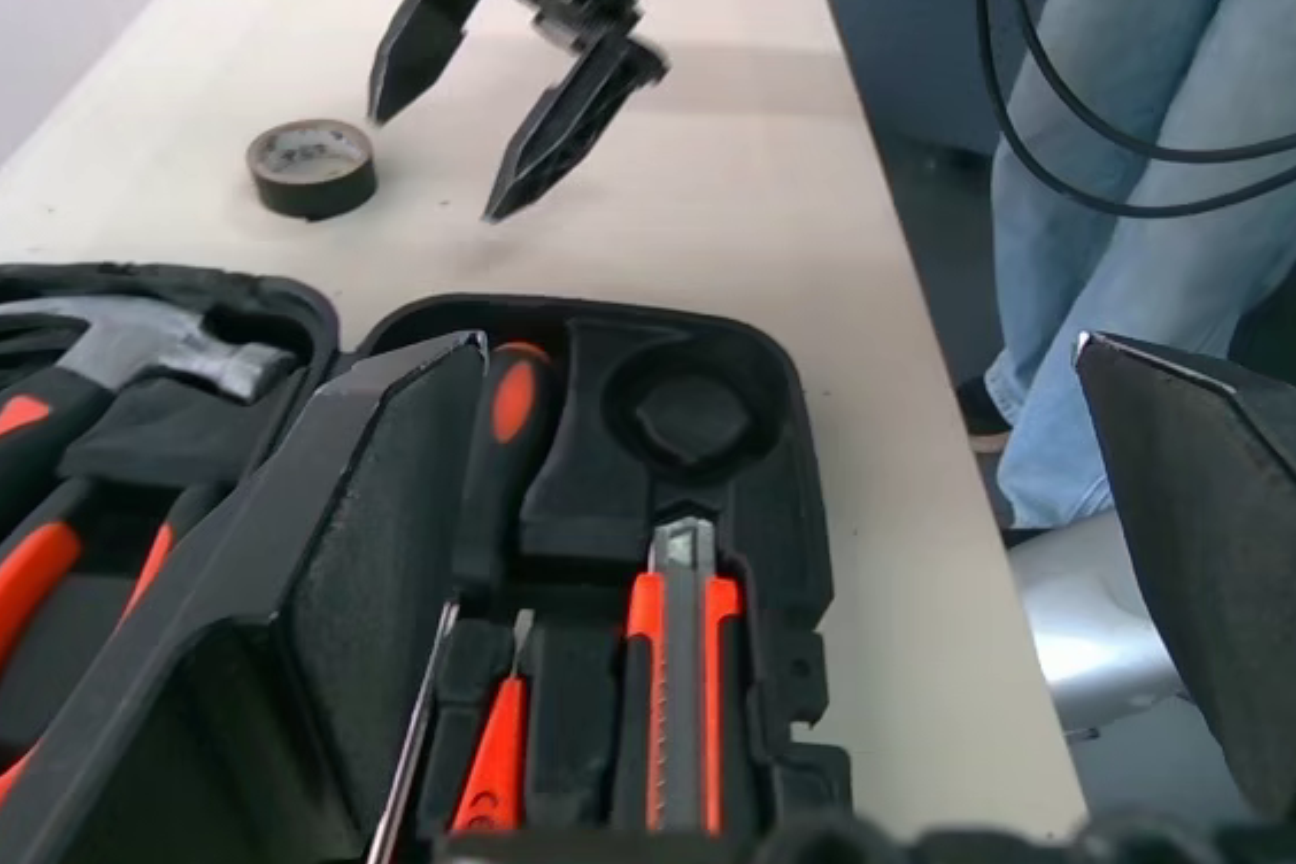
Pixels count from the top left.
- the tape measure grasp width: 4.6 centimetres
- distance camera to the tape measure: 37.7 centimetres
